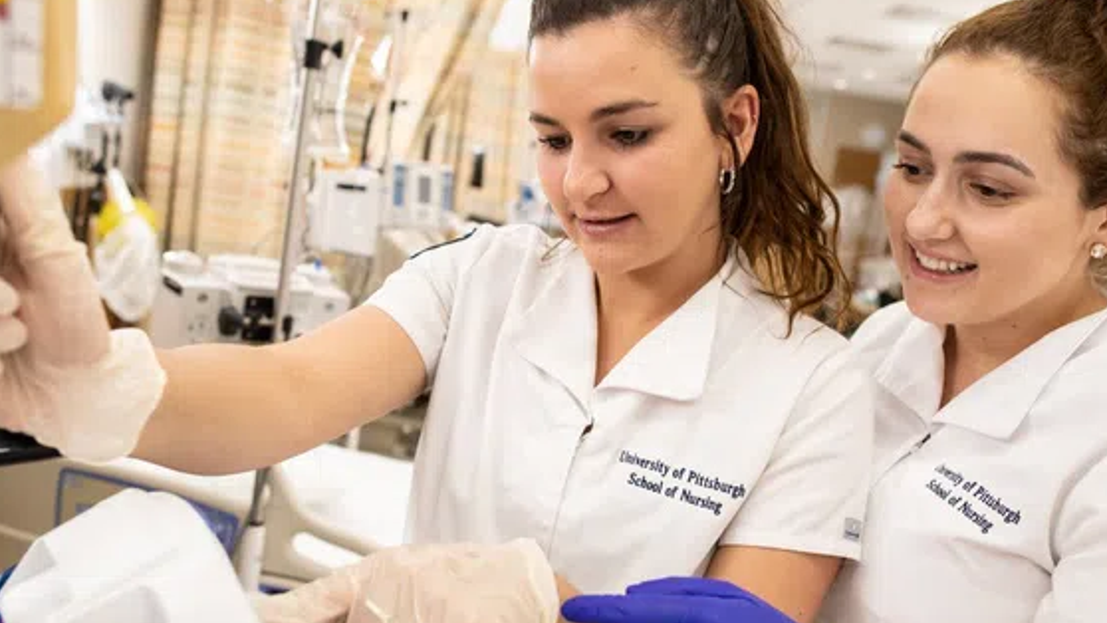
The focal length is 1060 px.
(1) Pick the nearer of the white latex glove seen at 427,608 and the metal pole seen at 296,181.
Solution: white latex glove
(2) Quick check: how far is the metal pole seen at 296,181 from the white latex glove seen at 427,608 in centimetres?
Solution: 96.6
